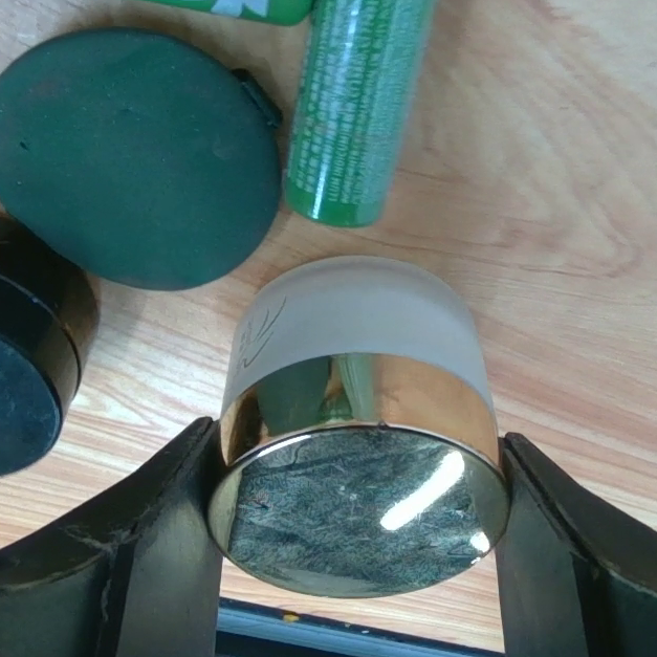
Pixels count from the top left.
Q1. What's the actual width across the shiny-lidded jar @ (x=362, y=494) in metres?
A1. 0.051 meters

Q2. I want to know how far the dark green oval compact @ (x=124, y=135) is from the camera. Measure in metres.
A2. 0.114 meters

